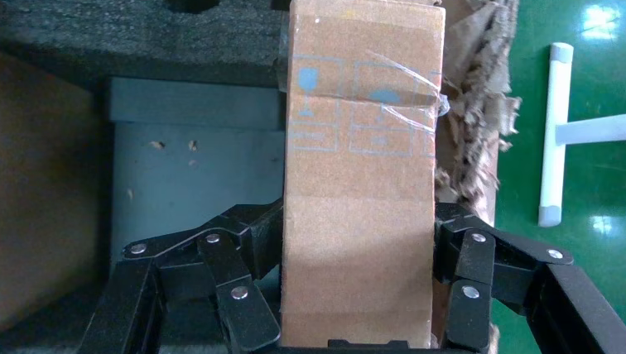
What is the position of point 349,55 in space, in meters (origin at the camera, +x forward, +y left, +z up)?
(0.124, -0.013, 0.042)

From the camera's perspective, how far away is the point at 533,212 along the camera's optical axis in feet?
1.423

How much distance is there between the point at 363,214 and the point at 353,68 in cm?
5.1

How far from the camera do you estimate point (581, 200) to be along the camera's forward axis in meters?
0.434

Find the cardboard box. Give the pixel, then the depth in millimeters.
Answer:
[361,174], 125 millimeters

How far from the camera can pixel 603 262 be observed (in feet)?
1.463

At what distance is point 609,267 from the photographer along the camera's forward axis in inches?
17.61

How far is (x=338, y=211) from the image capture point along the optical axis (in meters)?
0.126

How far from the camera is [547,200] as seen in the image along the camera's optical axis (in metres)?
0.427

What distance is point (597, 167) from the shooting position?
431 mm

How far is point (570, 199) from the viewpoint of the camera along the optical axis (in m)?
0.432

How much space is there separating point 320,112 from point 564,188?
434 mm

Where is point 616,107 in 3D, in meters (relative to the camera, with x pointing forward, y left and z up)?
(0.424, -0.374, 0.086)
